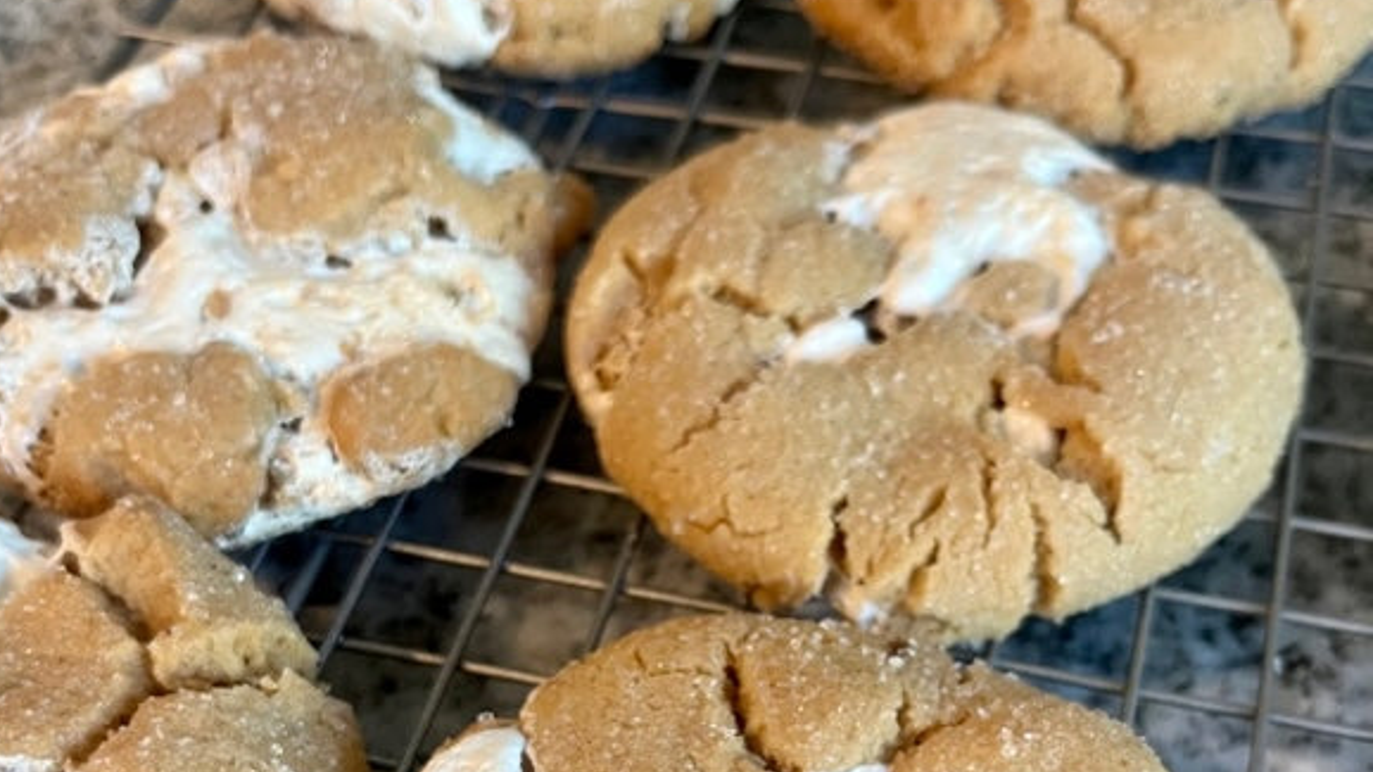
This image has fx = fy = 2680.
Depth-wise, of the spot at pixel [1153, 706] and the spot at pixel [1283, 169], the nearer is the spot at pixel [1153, 706].
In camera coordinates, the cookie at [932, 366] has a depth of 11.9 inches.
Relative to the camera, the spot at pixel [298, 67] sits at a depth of 13.5 inches.
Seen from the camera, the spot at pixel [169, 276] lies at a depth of 12.7 inches.
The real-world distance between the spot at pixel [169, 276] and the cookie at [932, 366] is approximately 3.7 inches.
